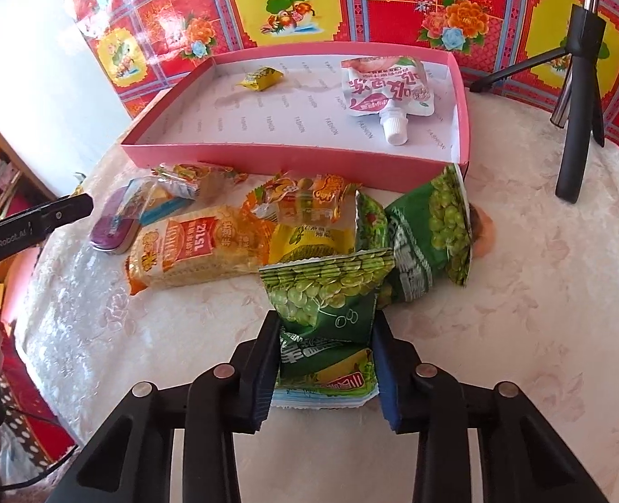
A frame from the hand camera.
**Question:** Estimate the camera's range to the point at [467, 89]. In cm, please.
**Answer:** 21.1 cm.

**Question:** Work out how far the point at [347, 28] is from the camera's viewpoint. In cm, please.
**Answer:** 20.9 cm.

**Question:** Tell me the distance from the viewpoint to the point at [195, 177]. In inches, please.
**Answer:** 5.9 in.

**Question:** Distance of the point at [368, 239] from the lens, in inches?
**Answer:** 4.4 in.

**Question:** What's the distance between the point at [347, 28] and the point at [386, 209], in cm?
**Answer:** 22.1 cm.

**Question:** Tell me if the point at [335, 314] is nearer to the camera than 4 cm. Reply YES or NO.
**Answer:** NO.

